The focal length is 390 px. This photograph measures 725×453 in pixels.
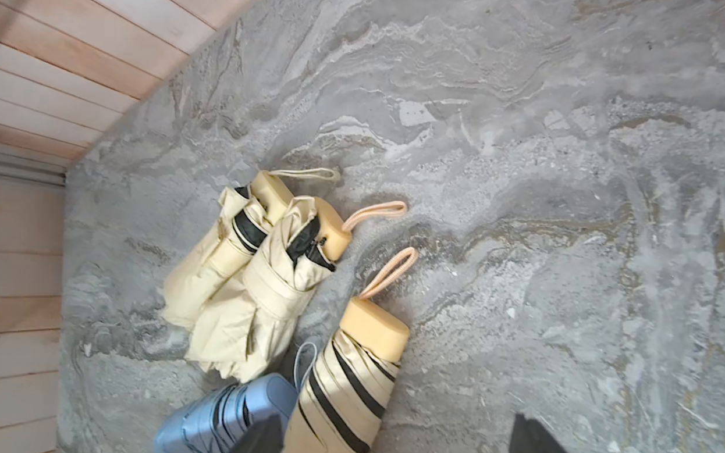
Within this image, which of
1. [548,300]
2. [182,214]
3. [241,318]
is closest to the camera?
[548,300]

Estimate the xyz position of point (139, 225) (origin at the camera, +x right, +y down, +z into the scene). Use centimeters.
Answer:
(-30.7, -0.1, 58.2)

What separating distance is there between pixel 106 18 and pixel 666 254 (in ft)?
2.047

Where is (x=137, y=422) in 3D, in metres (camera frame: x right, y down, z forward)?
(-0.277, 0.229, 0.524)

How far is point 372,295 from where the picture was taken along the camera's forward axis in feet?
1.015

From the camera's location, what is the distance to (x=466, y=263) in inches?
10.93

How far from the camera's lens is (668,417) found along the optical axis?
198mm

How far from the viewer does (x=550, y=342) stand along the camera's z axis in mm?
238

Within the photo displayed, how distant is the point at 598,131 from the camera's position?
0.762ft

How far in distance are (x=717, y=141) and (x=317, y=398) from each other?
0.968 feet

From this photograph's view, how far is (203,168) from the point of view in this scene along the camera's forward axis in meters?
0.501

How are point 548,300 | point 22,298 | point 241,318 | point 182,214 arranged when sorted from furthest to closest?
1. point 22,298
2. point 182,214
3. point 241,318
4. point 548,300

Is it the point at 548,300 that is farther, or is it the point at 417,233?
the point at 417,233

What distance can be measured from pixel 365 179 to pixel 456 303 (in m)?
0.129

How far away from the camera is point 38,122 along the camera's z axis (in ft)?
2.190

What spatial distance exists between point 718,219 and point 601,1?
0.480ft

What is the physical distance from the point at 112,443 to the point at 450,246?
539 mm

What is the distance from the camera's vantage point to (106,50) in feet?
1.802

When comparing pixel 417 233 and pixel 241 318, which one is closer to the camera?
pixel 417 233

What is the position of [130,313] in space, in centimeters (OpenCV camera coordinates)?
(-31.1, 11.1, 56.8)

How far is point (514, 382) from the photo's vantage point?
9.78 inches

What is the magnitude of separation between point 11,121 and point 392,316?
27.51 inches

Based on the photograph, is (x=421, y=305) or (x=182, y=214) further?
(x=182, y=214)
